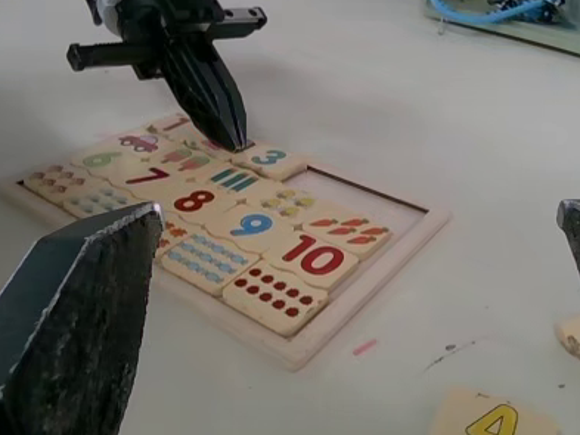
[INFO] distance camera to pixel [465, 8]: 58.6 cm
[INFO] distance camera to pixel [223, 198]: 28.8 cm
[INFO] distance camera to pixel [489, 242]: 26.5 cm
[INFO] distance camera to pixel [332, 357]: 20.7 cm
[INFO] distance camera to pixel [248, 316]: 22.0 cm
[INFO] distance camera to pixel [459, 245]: 26.3 cm
